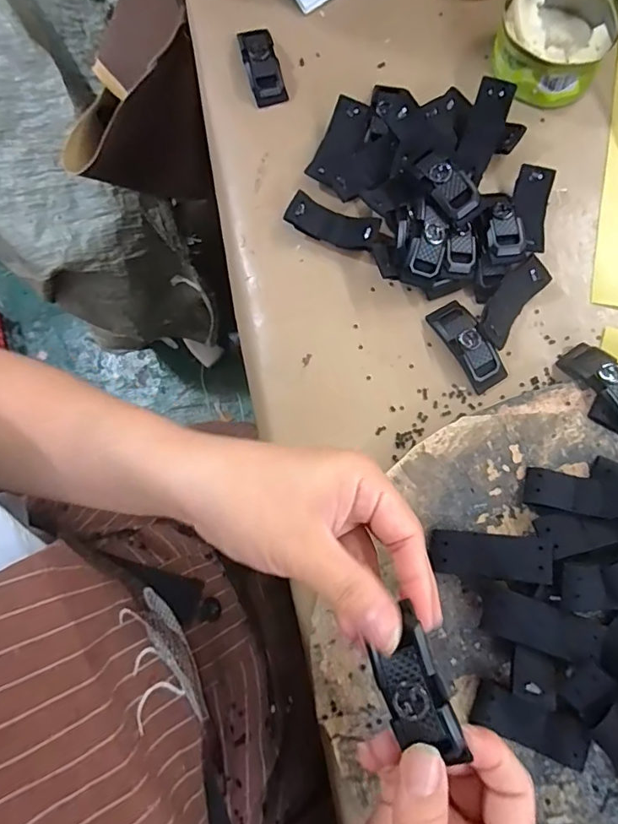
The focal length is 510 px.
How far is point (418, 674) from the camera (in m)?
0.201
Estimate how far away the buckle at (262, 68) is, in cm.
38.8
